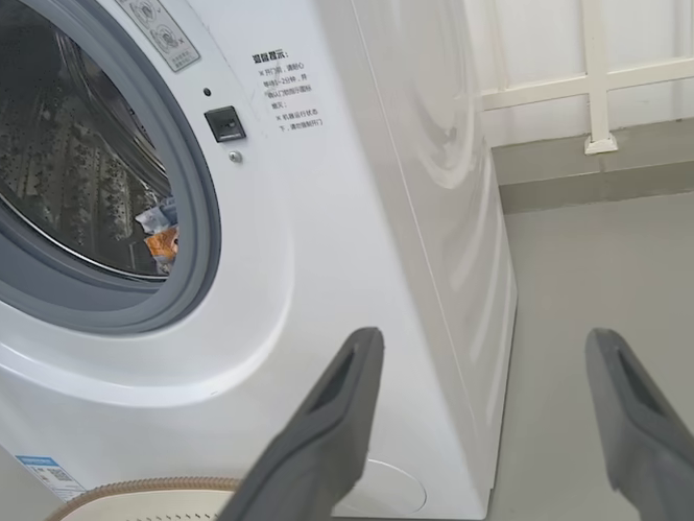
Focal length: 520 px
I'd like the distance from the camera to point <465, 249>. Roughly is fine.
514mm
I'd like the distance from the camera to point <88, 511>. Roughly is fine.
602mm
I'd like the distance from the camera to point <74, 284>. Roughly is fine.
571mm
I'd like the distance from the camera to point <596, 261>. Roughly is fine.
833mm
I'd like the distance from the camera to point <101, 218>. Roughly is fine.
632mm
I'd like the distance from the camera to point <94, 162>. Roughly is fine.
640mm
Is point <664, 56> less than 670mm out from the lens? Write 1 for yes and 0 for no.
0
What distance is there between point <596, 261> and point <664, 56>? Roughly is fine.
490mm
